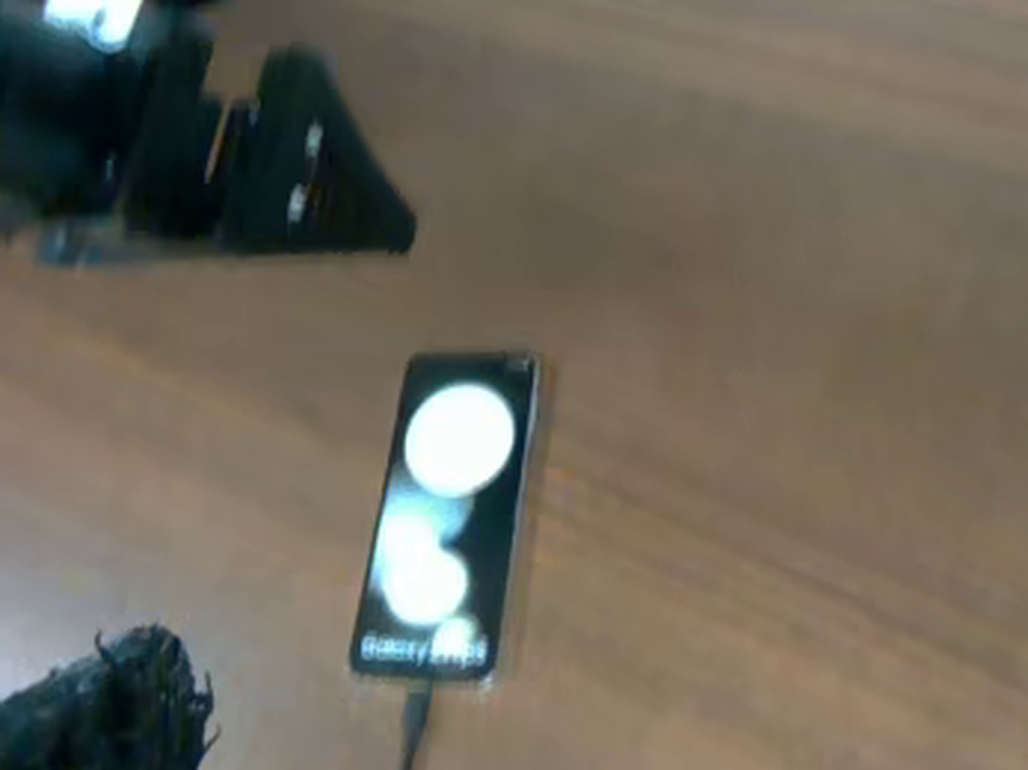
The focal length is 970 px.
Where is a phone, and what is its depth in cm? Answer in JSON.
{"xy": [436, 593], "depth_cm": 45.3}
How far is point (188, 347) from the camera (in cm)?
54.8
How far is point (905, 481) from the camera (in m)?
0.456
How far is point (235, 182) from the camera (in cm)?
28.4
